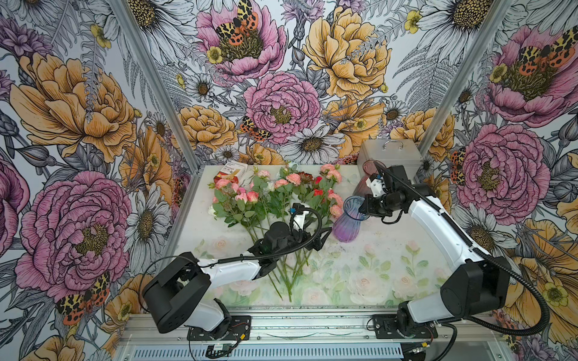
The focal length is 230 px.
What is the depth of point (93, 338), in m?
0.638
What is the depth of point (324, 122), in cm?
107.4
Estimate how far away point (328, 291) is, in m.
0.830
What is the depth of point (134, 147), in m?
0.801
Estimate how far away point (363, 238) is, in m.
0.966
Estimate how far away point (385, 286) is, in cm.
84.4
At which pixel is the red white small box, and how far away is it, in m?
(233, 170), 1.167 m
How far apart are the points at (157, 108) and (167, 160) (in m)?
0.215
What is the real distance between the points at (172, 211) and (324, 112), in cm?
83.3
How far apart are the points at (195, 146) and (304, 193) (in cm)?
61.8
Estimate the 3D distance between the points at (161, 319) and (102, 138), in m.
0.556
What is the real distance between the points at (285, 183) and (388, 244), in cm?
51.7
